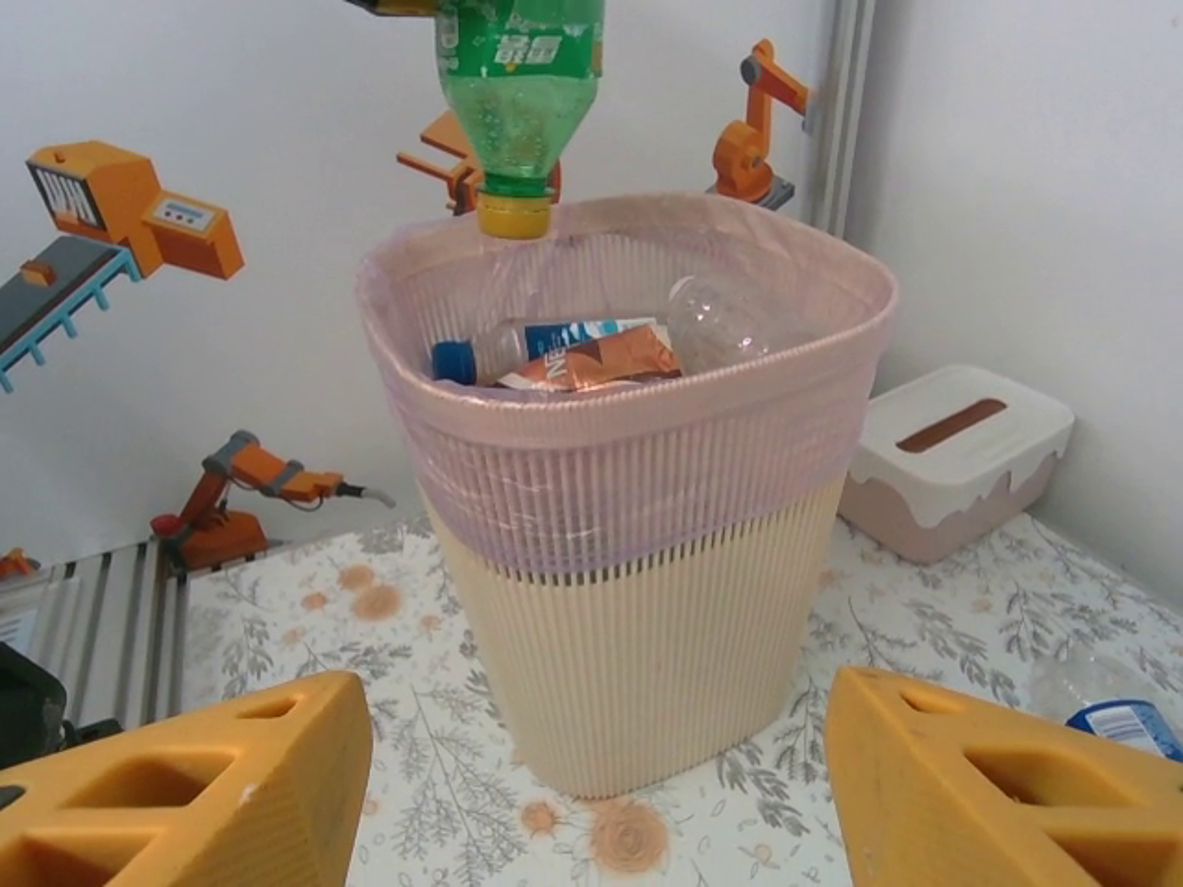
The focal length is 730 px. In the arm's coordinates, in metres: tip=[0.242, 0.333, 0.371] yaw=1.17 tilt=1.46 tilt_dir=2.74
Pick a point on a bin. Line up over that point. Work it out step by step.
Bin: at (620, 610)
Where the gripper would land: below the picture
Offset right in the picture ~ 0.005 m
Offset up in the picture ~ 0.190 m
Picture right, in the arm's axes = (cos(yaw), sin(yaw)) = (cos(1.17), sin(1.17)) = (0.390, 0.921)
Picture up, in the arm's axes = (-sin(yaw), cos(yaw)) = (-0.921, 0.390)
Move = offset right * picture right + offset up * picture up = 0.005 * (0.390, 0.921) + 0.190 * (-0.921, 0.390) = (-0.173, 0.079) m
Goal = tip + move = (0.242, 0.333) + (-0.173, 0.079) = (0.069, 0.412) m
Distance to move = sqrt((-0.173)**2 + 0.079**2) = 0.190 m
Lined up before the move (within 0.02 m)? 0.190 >= 0.02, so no
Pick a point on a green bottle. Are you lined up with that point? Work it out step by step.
Green bottle: at (518, 74)
Where the gripper would land: below the picture
Offset right in the picture ~ -0.025 m
Offset up in the picture ~ 0.231 m
Picture right, in the arm's axes = (cos(yaw), sin(yaw)) = (cos(1.17), sin(1.17)) = (0.390, 0.921)
Picture up, in the arm's axes = (-sin(yaw), cos(yaw)) = (-0.921, 0.390)
Move = offset right * picture right + offset up * picture up = -0.025 * (0.390, 0.921) + 0.231 * (-0.921, 0.390) = (-0.223, 0.067) m
Goal = tip + move = (0.242, 0.333) + (-0.223, 0.067) = (0.019, 0.400) m
Distance to move = sqrt((-0.223)**2 + 0.067**2) = 0.233 m
Lined up (within 0.02 m)? 0.233 >= 0.02, so no
